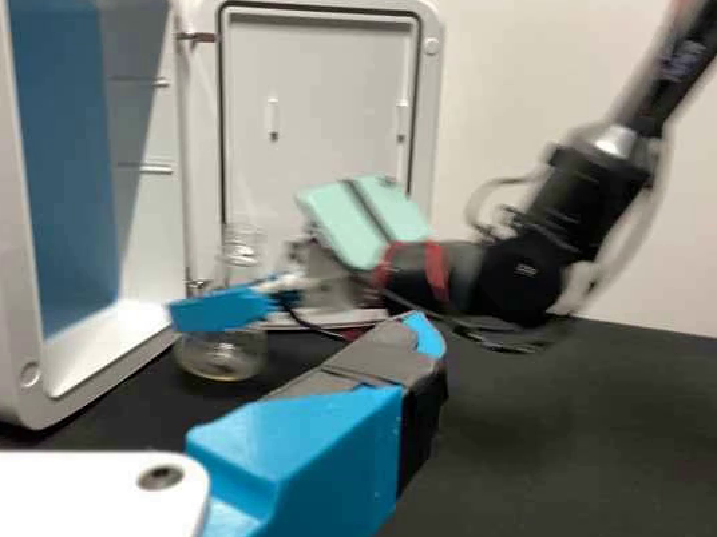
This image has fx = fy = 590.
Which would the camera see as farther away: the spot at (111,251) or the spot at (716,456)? spot at (111,251)
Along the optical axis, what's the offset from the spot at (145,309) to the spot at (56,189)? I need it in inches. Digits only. -3.8
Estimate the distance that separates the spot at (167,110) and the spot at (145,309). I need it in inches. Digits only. 8.8
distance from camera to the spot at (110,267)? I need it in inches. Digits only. 26.3
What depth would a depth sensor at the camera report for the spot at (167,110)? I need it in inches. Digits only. 24.4
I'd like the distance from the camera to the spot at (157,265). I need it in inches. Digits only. 26.5
